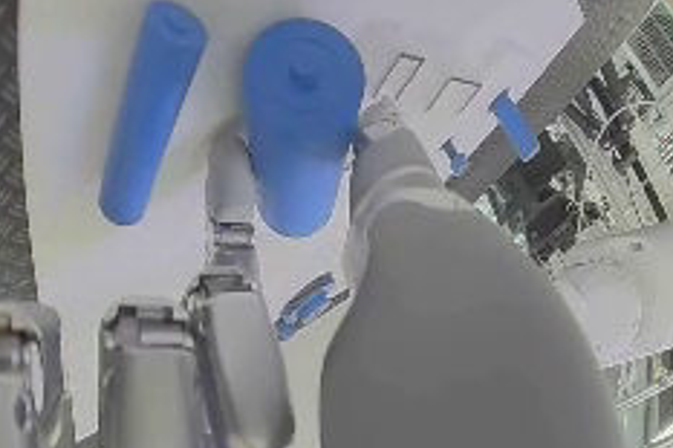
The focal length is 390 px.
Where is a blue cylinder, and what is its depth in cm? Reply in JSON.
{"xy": [168, 41], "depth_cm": 7.2}
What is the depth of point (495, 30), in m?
0.182
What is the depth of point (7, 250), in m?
0.107
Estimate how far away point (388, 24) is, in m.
0.132
